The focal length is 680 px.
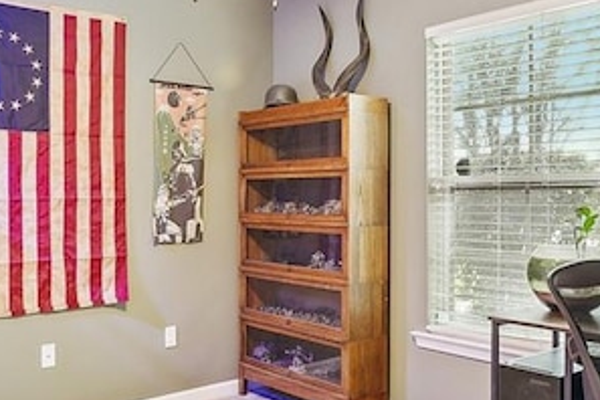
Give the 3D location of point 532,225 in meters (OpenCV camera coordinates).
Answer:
(1.05, 0.11, 3.33)

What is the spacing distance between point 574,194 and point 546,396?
95 centimetres

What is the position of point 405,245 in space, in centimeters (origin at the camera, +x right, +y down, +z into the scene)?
(55, 24, 379)

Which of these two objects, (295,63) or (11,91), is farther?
(295,63)

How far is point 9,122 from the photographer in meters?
3.26

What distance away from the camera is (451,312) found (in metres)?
3.63

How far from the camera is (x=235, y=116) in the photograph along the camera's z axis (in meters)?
4.29

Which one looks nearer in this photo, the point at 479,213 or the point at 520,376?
the point at 520,376

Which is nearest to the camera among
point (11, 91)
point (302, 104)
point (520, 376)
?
point (520, 376)

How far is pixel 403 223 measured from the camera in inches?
149

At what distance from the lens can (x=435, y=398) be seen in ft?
11.9

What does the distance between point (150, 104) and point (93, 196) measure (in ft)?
2.13

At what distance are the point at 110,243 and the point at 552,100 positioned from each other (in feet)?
7.61

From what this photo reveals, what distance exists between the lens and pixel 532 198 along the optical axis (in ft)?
10.9

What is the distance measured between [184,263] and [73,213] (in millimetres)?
804

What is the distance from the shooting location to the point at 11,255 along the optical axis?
3.28 m

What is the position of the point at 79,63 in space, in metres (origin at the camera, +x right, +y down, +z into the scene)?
(-1.19, -0.73, 3.52)

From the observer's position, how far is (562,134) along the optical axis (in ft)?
10.5

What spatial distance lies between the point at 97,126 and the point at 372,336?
1860 mm

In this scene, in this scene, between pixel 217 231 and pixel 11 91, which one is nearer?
pixel 11 91

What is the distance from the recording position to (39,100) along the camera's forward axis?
3368 mm

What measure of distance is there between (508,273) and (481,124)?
28.8 inches

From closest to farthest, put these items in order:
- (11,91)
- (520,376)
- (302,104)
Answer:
(520,376)
(11,91)
(302,104)
